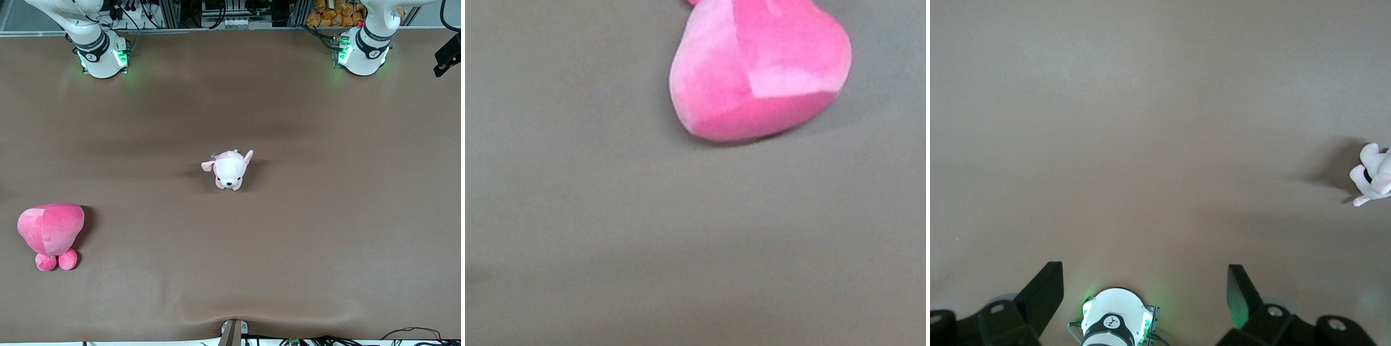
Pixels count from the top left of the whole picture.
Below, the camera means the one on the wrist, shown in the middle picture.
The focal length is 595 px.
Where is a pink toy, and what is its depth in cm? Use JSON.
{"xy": [761, 57], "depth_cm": 54.6}
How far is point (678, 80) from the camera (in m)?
0.60
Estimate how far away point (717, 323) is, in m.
0.74
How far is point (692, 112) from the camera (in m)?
0.61
